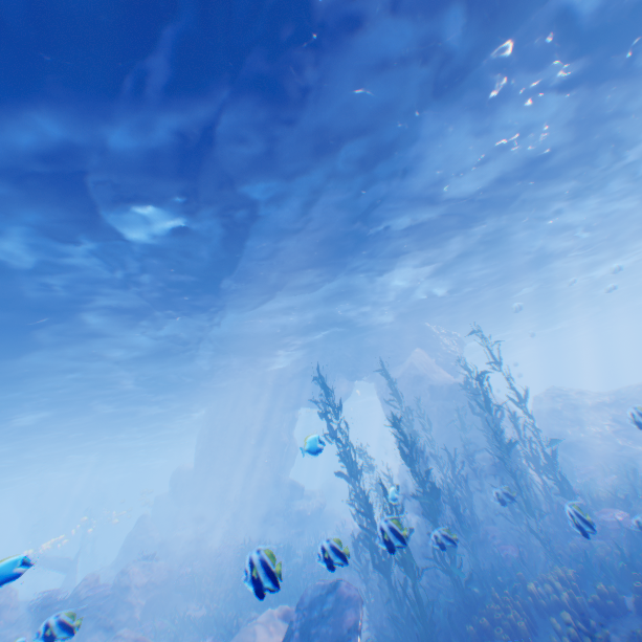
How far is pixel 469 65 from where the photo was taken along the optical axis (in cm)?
796

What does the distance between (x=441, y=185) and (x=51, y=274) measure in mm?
13247

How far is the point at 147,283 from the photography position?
485 inches

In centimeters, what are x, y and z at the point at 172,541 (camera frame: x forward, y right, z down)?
(2579, -1137, 1687)

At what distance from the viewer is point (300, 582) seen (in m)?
16.9

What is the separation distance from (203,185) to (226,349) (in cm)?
1273

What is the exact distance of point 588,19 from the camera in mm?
7704

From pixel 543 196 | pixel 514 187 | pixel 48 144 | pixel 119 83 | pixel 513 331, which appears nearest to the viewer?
pixel 119 83

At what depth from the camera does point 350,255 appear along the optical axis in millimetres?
14307

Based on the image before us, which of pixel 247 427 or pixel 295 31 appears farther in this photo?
pixel 247 427

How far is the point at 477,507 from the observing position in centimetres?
1637

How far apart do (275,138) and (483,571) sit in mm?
13425

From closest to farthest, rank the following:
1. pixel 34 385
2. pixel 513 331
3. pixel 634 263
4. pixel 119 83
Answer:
pixel 119 83, pixel 34 385, pixel 634 263, pixel 513 331

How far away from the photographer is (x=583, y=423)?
1967 cm

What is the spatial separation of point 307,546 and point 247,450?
916 centimetres

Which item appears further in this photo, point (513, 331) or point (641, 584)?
point (513, 331)

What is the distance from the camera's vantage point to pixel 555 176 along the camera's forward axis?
1308cm

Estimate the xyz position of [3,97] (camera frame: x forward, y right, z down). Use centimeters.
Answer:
(612, -585, -411)

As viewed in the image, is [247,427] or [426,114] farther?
[247,427]

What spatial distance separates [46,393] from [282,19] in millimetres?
21976

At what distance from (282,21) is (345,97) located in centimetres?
214

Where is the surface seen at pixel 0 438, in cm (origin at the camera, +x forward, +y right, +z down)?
(2428, -2316, 846)

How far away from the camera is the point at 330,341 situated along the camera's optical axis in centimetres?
2444
